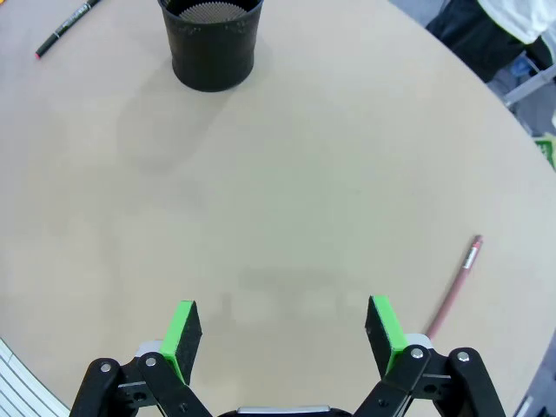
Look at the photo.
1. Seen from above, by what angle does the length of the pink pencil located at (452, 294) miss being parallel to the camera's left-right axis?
about 53°
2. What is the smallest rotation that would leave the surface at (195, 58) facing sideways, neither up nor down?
about 1°
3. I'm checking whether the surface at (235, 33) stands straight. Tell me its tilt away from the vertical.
about 4°
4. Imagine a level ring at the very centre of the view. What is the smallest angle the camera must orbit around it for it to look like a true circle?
about 13°
